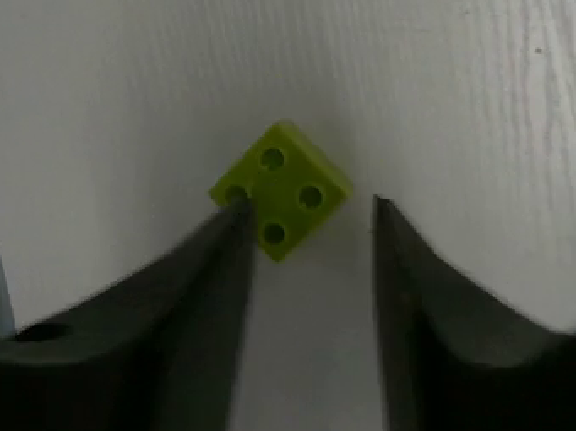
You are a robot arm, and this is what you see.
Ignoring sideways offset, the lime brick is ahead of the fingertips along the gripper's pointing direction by 1.4 inches.
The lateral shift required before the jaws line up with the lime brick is 0.3 inches to the left.
